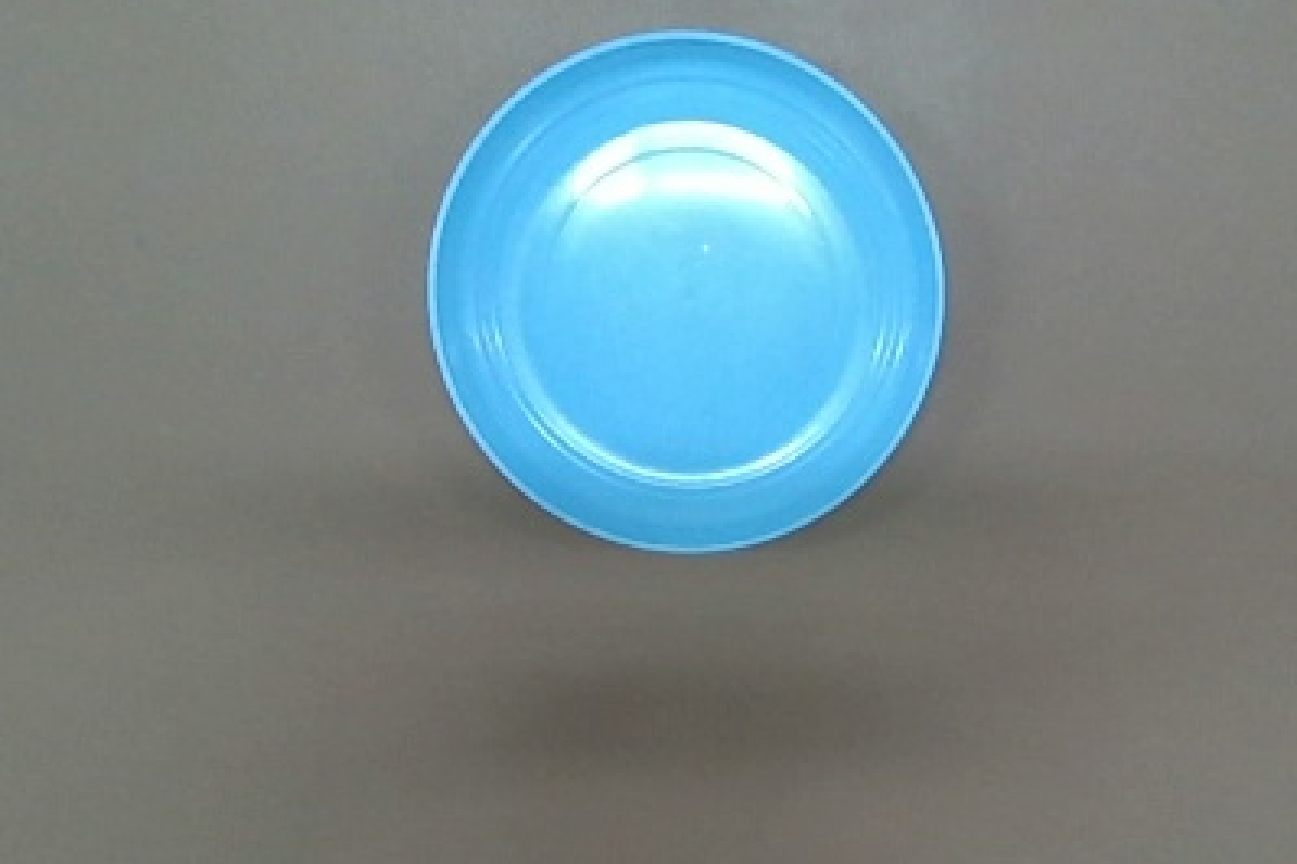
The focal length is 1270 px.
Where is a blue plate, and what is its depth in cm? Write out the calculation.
Location: (689, 295)
Edge pixels: (687, 34), (687, 552)
Size in the image = 552 - 34 = 518 px
True size ≈ 19.6 cm
Depth = focal length × true size / size in the image = 1270 × 19.6 / 518 = 48.1 cm
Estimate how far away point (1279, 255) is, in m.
0.513
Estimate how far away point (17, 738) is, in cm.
53.7
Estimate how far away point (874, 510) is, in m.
0.530
